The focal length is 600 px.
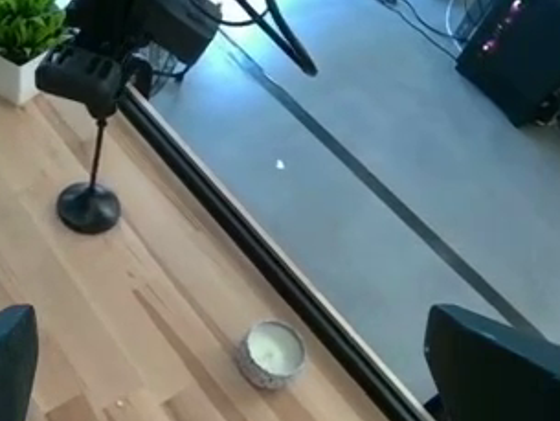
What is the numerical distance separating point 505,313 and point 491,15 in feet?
4.991

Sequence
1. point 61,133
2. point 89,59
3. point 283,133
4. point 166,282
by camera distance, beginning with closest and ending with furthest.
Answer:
point 89,59
point 166,282
point 61,133
point 283,133

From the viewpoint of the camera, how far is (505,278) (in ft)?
7.261

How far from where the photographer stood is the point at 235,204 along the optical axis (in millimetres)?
700

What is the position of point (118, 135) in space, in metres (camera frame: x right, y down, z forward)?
(-0.204, -0.095, 0.729)

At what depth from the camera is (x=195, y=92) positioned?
7.480 feet

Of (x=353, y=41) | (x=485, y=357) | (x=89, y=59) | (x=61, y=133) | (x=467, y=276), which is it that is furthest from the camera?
(x=353, y=41)

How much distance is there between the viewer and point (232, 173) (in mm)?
2054

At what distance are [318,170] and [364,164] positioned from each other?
215 mm

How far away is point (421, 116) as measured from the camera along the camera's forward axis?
107.19 inches

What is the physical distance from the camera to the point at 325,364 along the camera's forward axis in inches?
24.17

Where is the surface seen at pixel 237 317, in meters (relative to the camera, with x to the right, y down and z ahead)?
(-0.045, 0.110, 0.614)

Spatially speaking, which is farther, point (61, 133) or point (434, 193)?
point (434, 193)

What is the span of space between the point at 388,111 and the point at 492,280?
2.856 ft

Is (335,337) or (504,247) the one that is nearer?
(335,337)

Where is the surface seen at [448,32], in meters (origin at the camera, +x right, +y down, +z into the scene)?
(0.883, -0.953, 3.367)

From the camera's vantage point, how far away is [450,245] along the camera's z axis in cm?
222.2

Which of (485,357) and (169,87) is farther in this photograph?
(169,87)

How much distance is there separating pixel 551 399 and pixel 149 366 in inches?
19.75

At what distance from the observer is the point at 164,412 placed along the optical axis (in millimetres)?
518

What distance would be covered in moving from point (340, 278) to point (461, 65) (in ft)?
5.435

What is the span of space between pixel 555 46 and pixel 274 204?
5.065 feet

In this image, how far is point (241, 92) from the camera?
238.4cm
